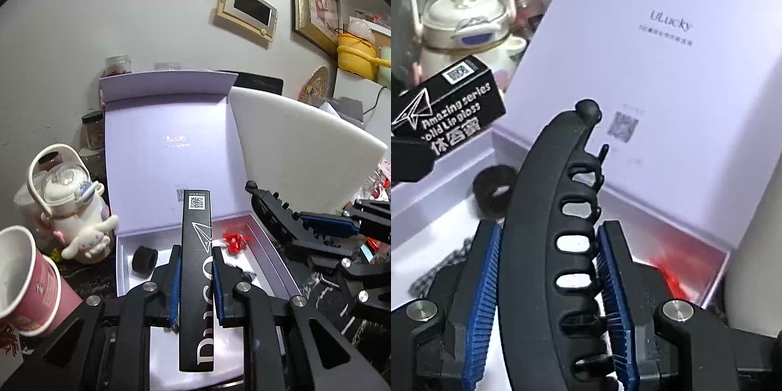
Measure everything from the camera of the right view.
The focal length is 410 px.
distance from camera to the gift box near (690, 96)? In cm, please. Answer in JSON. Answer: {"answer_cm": 27.7}
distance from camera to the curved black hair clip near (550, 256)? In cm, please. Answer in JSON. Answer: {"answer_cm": 11.4}
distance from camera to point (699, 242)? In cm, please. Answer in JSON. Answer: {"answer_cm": 27.3}
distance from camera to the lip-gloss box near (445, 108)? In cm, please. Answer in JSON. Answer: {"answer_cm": 15.5}
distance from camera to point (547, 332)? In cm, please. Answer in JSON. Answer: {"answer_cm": 10.0}
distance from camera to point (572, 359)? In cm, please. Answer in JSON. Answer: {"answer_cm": 10.0}
